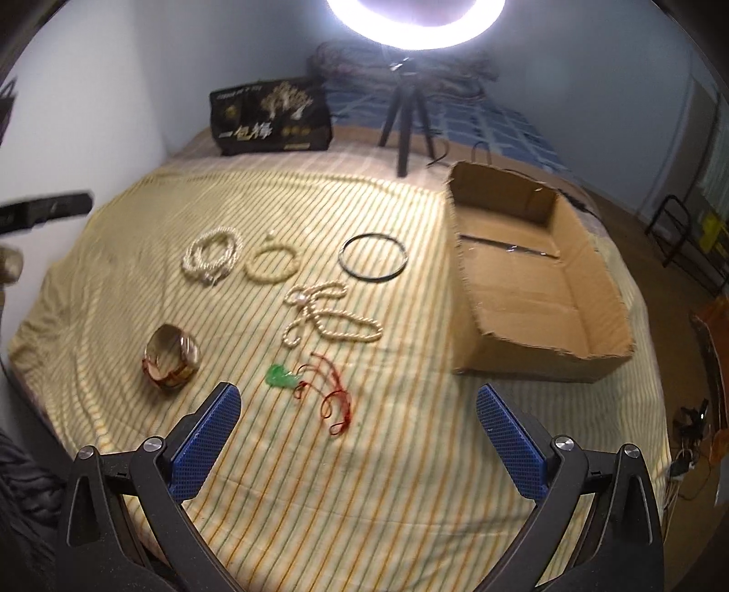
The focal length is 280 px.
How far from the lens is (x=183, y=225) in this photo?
324 mm

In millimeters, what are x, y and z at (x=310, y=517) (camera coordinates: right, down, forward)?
(-33, 144, 147)

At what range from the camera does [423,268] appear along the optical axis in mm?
278

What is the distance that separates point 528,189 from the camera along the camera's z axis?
0.311 meters

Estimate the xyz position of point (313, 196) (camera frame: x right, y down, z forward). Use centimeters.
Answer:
(-6.2, -14.5, 35.8)

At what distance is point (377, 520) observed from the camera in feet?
0.478

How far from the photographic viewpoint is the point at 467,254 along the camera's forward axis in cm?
28.8

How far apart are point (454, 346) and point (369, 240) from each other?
15.0cm

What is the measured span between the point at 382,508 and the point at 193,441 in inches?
5.67

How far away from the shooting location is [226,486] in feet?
0.503

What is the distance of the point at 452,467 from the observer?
6.54 inches

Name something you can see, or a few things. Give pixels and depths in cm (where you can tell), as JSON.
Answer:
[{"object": "dark bangle", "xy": [372, 257]}, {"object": "coiled pearl necklace", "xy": [211, 259]}, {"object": "green pendant", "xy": [281, 375], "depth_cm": 20.9}, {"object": "tripod", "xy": [405, 119], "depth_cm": 36.9}, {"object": "cream bead strand", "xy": [330, 316]}, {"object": "open cardboard box", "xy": [538, 283], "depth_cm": 26.7}]

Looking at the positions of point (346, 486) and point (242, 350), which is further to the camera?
point (242, 350)

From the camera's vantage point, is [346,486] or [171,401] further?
[171,401]

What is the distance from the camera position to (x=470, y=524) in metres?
0.138

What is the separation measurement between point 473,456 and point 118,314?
15.02 inches

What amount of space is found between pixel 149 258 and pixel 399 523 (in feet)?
1.273
